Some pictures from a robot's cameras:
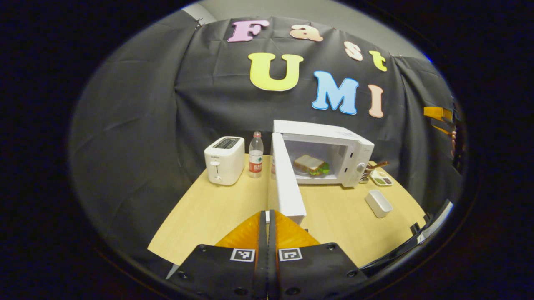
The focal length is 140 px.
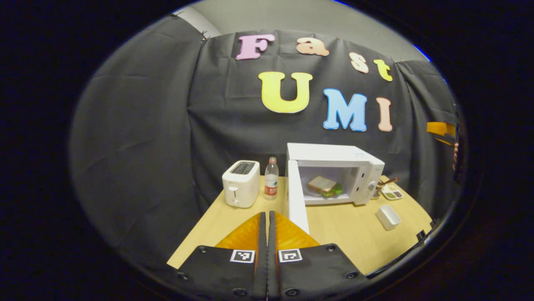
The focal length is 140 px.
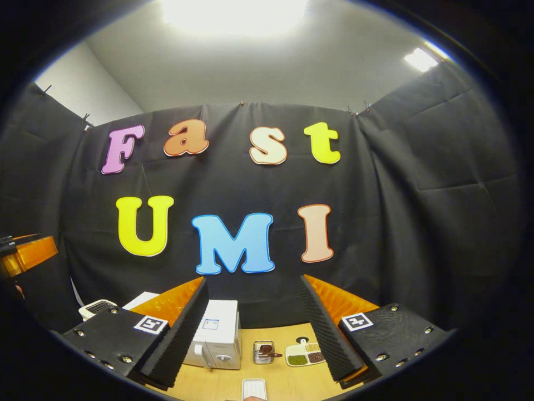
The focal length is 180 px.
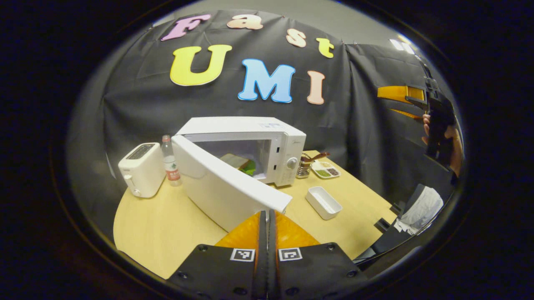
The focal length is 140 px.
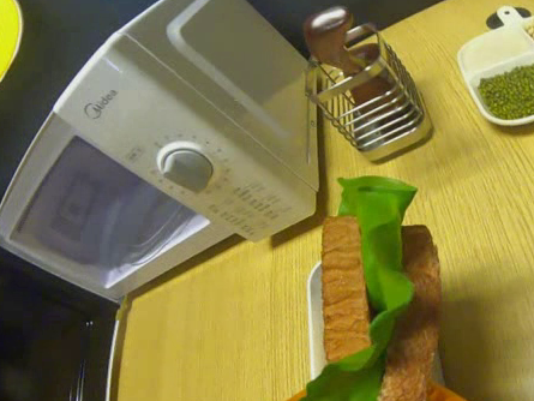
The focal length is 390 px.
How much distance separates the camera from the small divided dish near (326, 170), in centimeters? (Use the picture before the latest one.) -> 74.8
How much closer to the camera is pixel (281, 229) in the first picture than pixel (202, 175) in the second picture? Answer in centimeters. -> 81.5
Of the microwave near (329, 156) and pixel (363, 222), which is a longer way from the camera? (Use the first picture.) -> microwave near (329, 156)
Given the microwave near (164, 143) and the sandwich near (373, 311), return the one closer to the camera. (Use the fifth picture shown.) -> sandwich
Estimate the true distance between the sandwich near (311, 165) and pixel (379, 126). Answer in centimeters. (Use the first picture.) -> 81.2
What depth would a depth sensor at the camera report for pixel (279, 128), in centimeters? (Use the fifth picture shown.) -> 34.9
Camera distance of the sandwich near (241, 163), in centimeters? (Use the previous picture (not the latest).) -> 58.7
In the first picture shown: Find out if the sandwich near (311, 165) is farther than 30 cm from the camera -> yes
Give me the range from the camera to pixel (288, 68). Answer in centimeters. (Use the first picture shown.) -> 67.6
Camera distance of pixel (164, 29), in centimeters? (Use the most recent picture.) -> 27.5
